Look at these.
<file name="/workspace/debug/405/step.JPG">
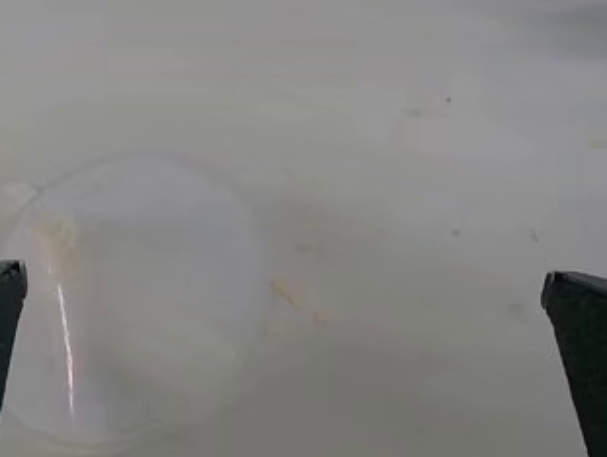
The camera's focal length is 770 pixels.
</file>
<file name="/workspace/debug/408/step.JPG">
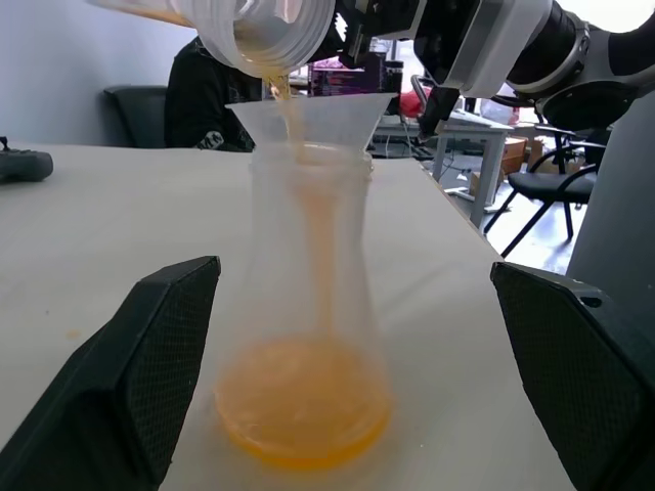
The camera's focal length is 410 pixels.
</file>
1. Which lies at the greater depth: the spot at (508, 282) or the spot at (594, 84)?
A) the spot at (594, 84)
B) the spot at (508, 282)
A)
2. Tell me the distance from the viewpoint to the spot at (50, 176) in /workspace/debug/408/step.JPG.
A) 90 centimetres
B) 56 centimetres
B)
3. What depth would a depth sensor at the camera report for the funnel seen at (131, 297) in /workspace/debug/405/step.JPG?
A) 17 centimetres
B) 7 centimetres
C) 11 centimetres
A)
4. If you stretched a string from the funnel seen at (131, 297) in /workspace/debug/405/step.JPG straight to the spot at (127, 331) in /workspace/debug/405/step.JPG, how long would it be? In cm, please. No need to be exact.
1 centimetre
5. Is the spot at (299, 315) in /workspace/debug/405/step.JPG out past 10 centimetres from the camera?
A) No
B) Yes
B)
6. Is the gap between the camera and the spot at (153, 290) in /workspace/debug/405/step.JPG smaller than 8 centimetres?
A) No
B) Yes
A)
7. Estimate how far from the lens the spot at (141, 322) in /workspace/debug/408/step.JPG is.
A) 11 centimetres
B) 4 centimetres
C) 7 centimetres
C)
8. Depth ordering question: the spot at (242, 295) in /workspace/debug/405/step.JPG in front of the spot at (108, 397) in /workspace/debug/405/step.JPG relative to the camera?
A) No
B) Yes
A)
